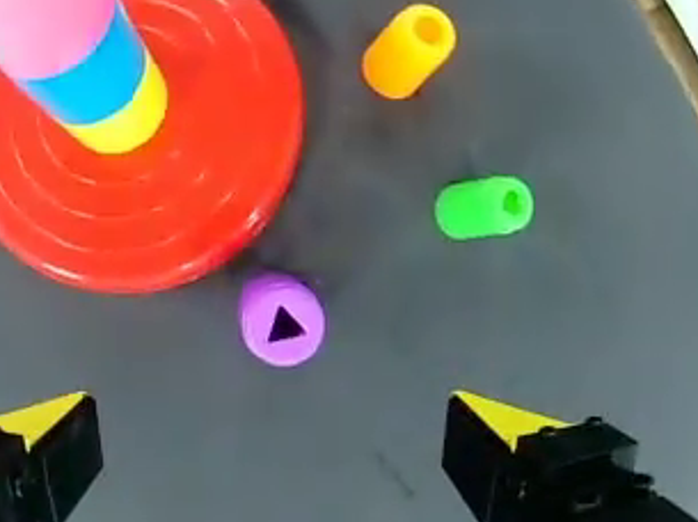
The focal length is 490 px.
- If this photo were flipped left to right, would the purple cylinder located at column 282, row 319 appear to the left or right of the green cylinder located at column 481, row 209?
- Right
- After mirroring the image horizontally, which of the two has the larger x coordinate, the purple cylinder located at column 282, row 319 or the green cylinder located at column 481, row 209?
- The purple cylinder
